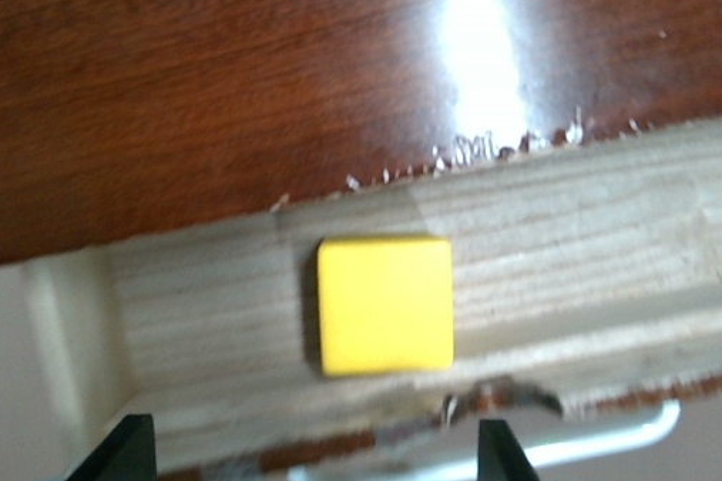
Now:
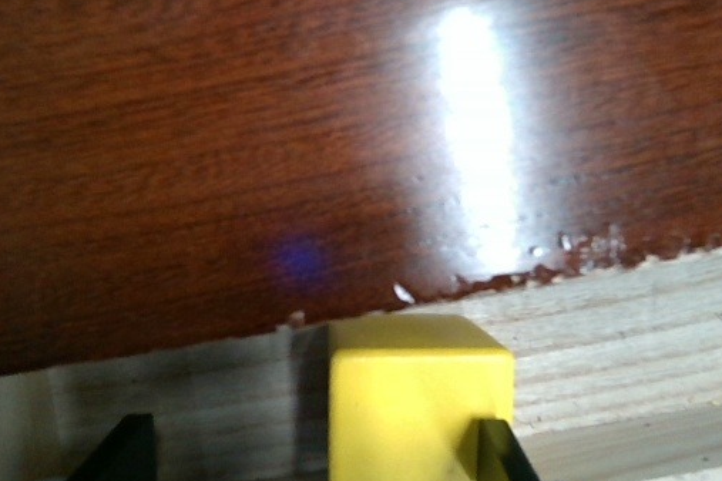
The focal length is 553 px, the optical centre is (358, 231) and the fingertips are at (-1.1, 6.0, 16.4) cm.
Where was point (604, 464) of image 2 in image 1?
[535, 333]
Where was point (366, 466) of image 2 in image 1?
[348, 330]
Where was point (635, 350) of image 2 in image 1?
[568, 255]
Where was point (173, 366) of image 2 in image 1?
[207, 279]
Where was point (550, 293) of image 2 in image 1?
[495, 211]
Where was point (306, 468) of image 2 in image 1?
[312, 356]
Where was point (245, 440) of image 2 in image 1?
[264, 334]
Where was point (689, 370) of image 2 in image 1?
[613, 270]
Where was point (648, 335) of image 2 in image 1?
[577, 242]
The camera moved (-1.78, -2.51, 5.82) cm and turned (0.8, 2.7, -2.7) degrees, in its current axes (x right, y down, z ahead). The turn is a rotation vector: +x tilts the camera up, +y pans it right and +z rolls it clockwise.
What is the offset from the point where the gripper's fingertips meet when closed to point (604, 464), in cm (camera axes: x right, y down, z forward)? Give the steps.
Same point in image 1: (535, 333)
Lens distortion: small
With the camera's turn undone = (535, 333) rotated by (-0.8, -2.7, 2.7) degrees = (502, 347)
Disparity in y = 347 - 464 = -117 px
Pixels from centre = 347 - 231 = 116 px
Depth = (focal length × move down - pixels from centre × move ahead) / disparity = (553 × (-2.51) - 116 × 5.82) / (-117) = (-1388.03 - 675.12) / (-117) = -2063.15 / (-117) = 17.6 cm
Right of the camera = (x - centre x) × depth / focal length = (604 - 358) × 17.6 / 553 = 7.8 cm
Down from the camera = (y - centre y) × depth / focal length = (464 - 231) × 17.6 / 553 = 7.4 cm
Offset = (right, down, depth) - fingertips = (7.8, 7.4, 17.6) - (-1.1, 6.0, 16.4) = (8.9, 1.4, 1.2) cm
Is that point where the fingertips would close? no
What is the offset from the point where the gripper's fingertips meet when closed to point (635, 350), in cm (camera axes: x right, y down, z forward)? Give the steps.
Same point in image 1: (568, 255)
Lens distortion: small
With the camera's turn undone = (568, 255) rotated by (-0.8, -2.7, 2.7) degrees = (537, 271)
Disparity in x = 537 - 635 = -98 px
Pixels from centre = 537 - 358 = 179 px
Depth = (focal length × move right - pixels from centre × move ahead) / disparity = (553 × (-1.78) - 179 × 5.82) / (-98) = (-984.34 - 1041.78) / (-98) = -2026.12 / (-98) = 20.7 cm
Right of the camera = (x - centre x) × depth / focal length = (635 - 358) × 20.7 / 553 = 10.4 cm
Down from the camera = (y - centre y) × depth / focal length = (350 - 231) × 20.7 / 553 = 4.5 cm
Offset = (right, down, depth) - fingertips = (10.4, 4.5, 20.7) - (-1.1, 6.0, 16.4) = (11.5, -1.5, 4.3) cm
Is that point where the fingertips would close? no
